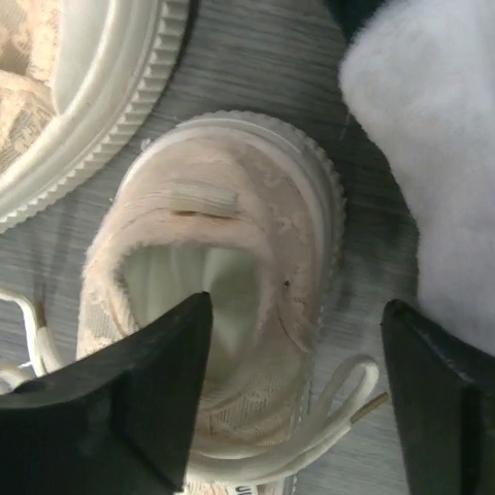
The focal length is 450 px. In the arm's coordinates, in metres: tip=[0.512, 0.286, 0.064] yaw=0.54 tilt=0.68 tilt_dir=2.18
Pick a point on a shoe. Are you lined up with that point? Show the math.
Shoe: pixel (19, 90)
Where the gripper would land, going straight down: (294, 306)
Offset right in the picture ≈ -0.102 m
Offset up in the picture ≈ 0.074 m
Picture right, in the arm's axes = (cos(yaw), sin(yaw)) = (cos(0.54), sin(0.54)) = (0.858, 0.514)
Picture up, in the arm's axes = (-sin(yaw), cos(yaw)) = (-0.514, 0.858)
Move = offset right · picture right + offset up · picture up = -0.102 · (0.858, 0.514) + 0.074 · (-0.514, 0.858) = (-0.126, 0.011) m
Target = tip + move = (0.512, 0.286) + (-0.126, 0.011) = (0.386, 0.297) m
Distance to move = √((-0.126)² + 0.011²) = 0.126 m
Lined up (within 0.02 m)? 0.126 ≥ 0.02, so no
